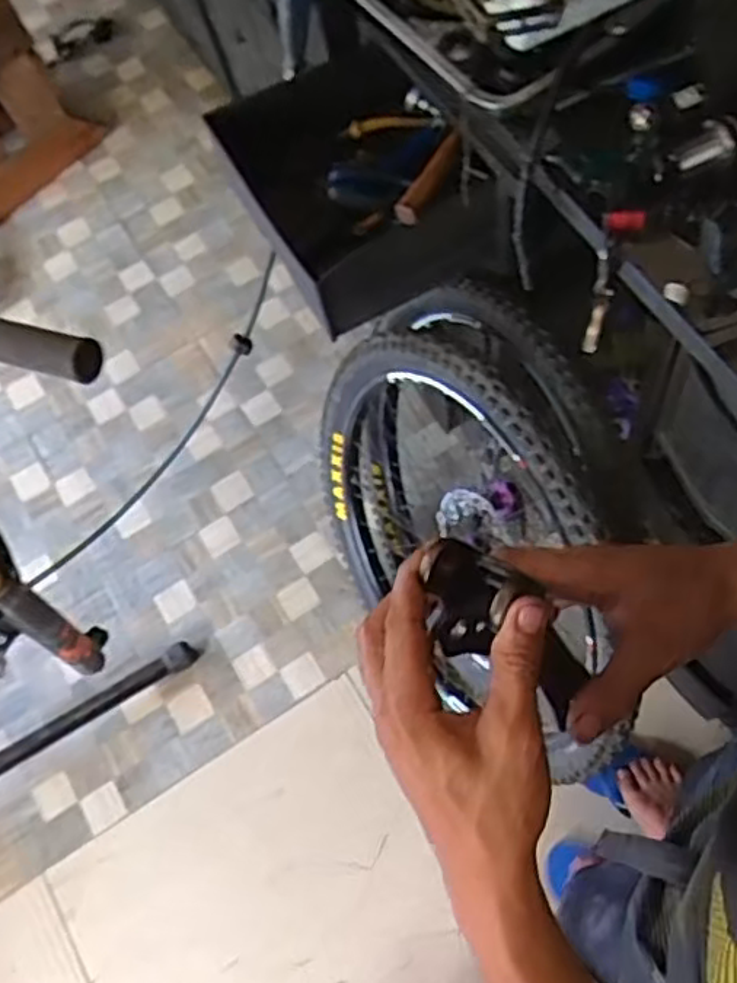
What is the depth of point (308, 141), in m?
0.991
